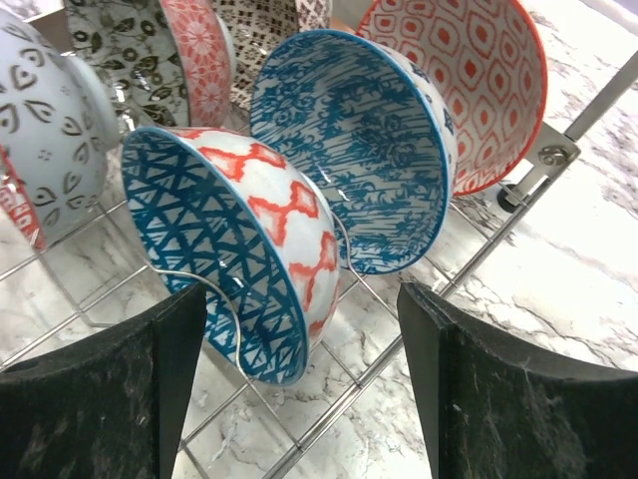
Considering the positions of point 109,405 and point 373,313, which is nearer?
point 109,405

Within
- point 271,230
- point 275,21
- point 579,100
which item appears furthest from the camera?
point 579,100

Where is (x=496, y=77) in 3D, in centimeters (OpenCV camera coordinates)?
(10.3, -9.6, 22.7)

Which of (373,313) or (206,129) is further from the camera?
(373,313)

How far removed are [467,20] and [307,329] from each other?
197 millimetres

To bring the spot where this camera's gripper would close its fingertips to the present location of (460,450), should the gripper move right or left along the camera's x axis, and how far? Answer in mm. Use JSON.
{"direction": "right", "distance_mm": 39}

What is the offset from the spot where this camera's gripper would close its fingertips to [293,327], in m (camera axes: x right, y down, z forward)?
(-0.006, 0.023, 0.037)

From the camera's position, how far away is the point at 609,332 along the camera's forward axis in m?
0.26

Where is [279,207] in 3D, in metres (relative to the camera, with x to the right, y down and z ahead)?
(-0.013, -0.011, 0.123)

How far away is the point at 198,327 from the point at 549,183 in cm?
23.0

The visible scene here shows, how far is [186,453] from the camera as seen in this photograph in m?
0.20

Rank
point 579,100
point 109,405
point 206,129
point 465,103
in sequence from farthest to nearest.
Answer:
1. point 579,100
2. point 465,103
3. point 206,129
4. point 109,405

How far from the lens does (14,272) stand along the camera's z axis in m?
0.24

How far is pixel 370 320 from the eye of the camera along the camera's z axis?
0.25m

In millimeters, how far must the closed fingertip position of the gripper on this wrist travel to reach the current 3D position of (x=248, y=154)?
54

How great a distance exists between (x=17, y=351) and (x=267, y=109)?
0.19 meters

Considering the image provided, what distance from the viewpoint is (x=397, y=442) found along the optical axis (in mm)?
219

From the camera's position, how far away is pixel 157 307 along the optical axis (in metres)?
0.11

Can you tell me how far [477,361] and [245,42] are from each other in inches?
10.91

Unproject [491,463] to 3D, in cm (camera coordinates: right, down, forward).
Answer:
(3.4, 4.4, 7.7)

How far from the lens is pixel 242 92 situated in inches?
10.87

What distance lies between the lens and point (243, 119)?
307 millimetres

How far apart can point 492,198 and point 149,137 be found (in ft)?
0.82

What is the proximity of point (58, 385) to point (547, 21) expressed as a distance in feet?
1.71

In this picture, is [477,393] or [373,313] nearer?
[477,393]

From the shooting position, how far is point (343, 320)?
24.6 cm

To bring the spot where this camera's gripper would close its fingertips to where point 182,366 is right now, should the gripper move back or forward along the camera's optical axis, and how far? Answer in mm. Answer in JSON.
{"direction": "back", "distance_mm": 28}
